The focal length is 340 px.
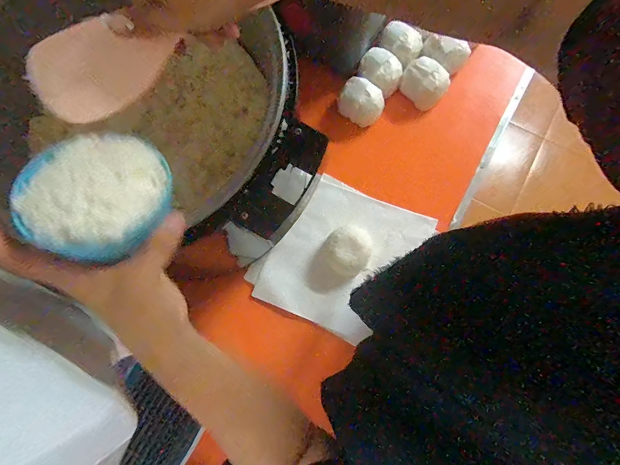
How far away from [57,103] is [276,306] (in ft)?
1.464

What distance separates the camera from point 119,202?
0.683 feet

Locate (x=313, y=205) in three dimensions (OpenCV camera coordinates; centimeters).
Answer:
(0.6, -5.1, 64.8)

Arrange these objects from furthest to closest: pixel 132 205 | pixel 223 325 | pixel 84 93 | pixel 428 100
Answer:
pixel 428 100
pixel 223 325
pixel 84 93
pixel 132 205

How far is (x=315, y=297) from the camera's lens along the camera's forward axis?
61.2 centimetres

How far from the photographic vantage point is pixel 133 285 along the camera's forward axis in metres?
0.227

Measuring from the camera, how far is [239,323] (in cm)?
59.3

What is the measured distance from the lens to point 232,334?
583mm

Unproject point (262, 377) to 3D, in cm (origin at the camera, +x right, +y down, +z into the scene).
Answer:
(-7.9, 24.2, 56.5)

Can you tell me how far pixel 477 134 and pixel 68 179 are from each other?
676 mm

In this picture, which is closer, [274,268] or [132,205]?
[132,205]

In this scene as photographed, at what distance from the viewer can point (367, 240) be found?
0.596 meters

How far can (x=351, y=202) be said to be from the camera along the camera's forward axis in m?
0.644

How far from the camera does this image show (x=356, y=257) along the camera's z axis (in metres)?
0.583

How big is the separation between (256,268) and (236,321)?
0.323ft

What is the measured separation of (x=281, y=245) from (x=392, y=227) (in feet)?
0.690

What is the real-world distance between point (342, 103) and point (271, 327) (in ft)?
1.454

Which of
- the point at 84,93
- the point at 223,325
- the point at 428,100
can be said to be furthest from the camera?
the point at 428,100

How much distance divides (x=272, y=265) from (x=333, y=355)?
0.628 ft

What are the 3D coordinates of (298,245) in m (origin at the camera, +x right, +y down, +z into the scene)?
(-0.021, 0.023, 0.633)

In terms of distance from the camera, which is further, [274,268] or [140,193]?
[274,268]

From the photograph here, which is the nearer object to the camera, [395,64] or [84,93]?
[84,93]

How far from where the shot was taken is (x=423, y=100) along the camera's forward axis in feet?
2.189
